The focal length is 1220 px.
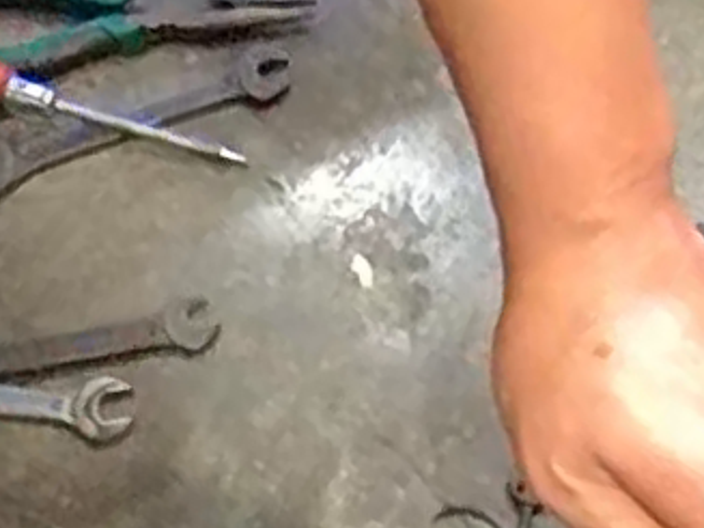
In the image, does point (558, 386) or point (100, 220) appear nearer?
point (558, 386)

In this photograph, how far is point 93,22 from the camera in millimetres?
624

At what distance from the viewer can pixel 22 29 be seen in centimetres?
63.9

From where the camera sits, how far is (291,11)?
62.3cm

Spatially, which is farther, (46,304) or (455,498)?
(46,304)

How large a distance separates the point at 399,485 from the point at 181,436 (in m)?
0.096

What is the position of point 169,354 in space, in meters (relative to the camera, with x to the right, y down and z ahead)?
(-0.079, 0.040, 0.543)

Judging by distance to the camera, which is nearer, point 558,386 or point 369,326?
point 558,386

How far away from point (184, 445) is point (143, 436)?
1.8 centimetres

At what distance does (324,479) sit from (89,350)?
0.397ft

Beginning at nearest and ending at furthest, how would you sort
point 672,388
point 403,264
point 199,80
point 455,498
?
1. point 672,388
2. point 455,498
3. point 403,264
4. point 199,80

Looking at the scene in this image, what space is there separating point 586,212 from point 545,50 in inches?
1.70

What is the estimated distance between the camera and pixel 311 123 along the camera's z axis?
0.590 m

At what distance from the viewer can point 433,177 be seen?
56.9cm

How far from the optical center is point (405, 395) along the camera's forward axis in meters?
0.520

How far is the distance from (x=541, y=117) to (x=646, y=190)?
42 mm

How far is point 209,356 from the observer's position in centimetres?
54.2

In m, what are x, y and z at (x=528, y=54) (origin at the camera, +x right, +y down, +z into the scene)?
(0.044, -0.051, 0.301)

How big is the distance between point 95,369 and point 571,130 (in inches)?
11.72

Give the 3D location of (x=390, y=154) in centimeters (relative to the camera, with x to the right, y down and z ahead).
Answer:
(1.9, -5.1, 57.6)

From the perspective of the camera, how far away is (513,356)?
331 millimetres

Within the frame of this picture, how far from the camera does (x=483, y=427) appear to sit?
51.0cm

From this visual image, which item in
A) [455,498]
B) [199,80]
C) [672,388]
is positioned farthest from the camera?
[199,80]
